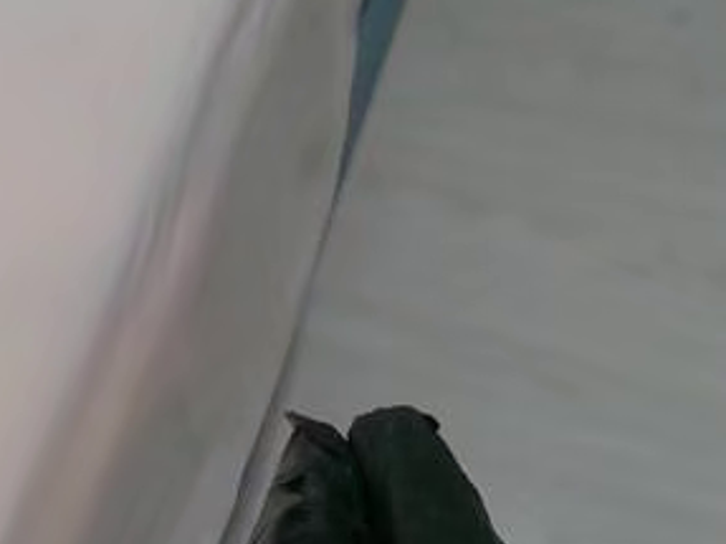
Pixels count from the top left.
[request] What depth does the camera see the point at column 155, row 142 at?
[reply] about 46.2cm
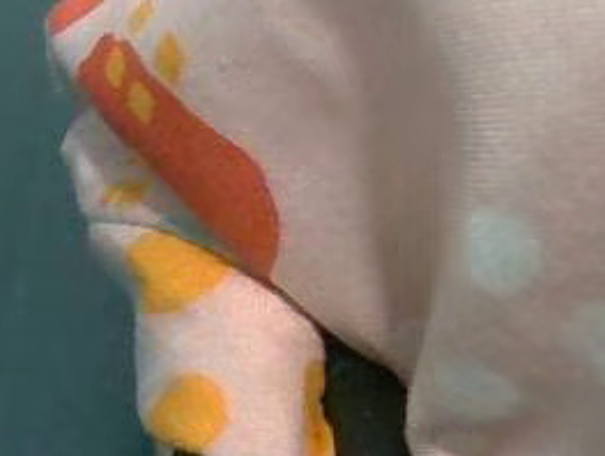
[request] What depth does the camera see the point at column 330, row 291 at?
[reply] about 8.5cm
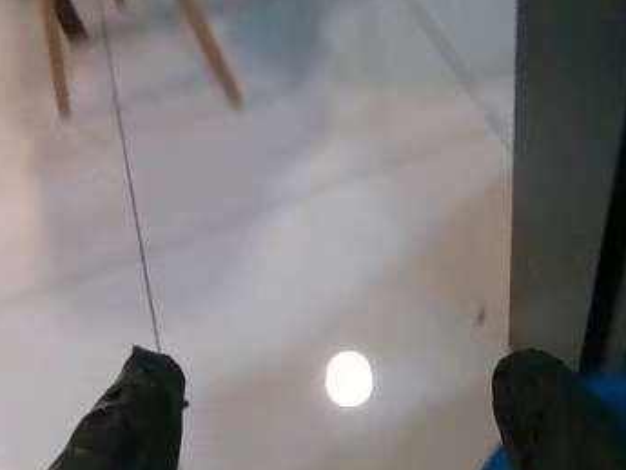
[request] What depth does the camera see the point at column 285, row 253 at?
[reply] about 102.5cm
